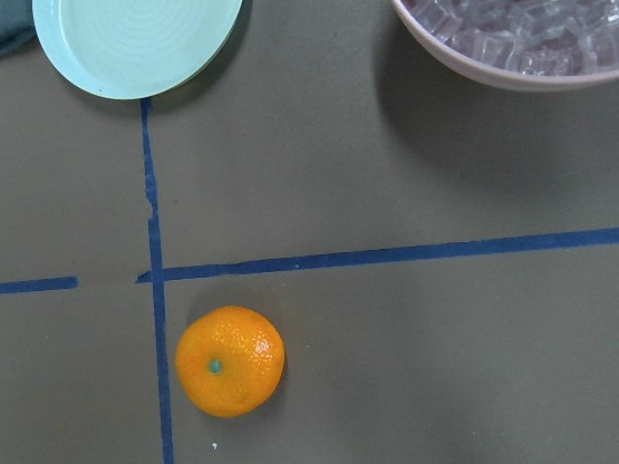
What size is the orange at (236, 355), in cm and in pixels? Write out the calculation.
Real span ~ 7.3 cm
Edges: (185, 390), (275, 330)
Span in the image = sqrt((275 - 185)**2 + (390 - 330)**2) = 108 px
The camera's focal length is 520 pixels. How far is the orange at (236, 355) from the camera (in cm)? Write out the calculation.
Depth = focal length * real span / span in the image = 520 * 7.3 / 108 = 35.1 cm
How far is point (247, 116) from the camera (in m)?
0.40
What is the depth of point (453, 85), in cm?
36.2
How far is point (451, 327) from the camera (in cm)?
35.5
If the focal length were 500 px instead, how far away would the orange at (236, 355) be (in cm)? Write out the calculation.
Depth = focal length * real span / span in the image = 500 * 7.3 / 108 = 33.8 cm
